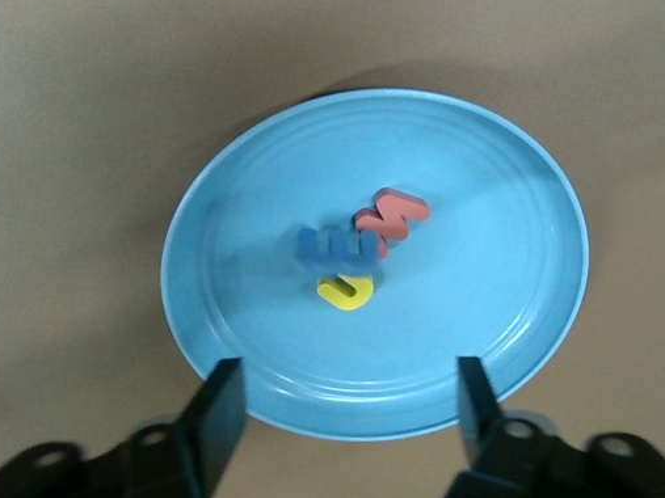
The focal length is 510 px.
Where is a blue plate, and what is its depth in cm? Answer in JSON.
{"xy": [513, 320], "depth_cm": 27.1}
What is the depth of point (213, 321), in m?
0.25
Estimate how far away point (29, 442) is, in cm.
29.0
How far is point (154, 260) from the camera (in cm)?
24.6
